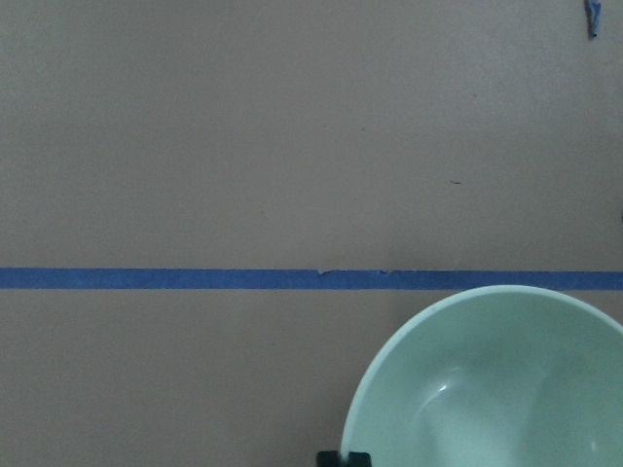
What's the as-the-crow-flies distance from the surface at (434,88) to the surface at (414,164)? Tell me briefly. Estimated: 4.7 cm.
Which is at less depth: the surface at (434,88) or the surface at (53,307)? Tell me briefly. Looks like the surface at (53,307).
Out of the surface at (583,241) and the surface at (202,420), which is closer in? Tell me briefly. The closer one is the surface at (202,420).
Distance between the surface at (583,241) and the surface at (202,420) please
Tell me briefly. Straight line: 20.7 cm.
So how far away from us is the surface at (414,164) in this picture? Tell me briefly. Close to 23.5 cm.
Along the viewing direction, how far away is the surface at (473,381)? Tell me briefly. Somewhere near 20.8 cm.
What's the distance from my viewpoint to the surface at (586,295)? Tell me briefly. 22.7 cm, roughly.
